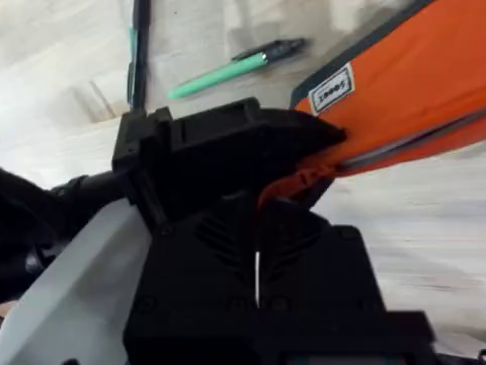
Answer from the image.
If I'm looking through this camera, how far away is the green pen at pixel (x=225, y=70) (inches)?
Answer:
It's about 12.2 inches away.
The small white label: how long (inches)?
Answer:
It comes to about 1.4 inches.
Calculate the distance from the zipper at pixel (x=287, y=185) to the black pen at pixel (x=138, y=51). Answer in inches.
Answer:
Looks like 8.5 inches.
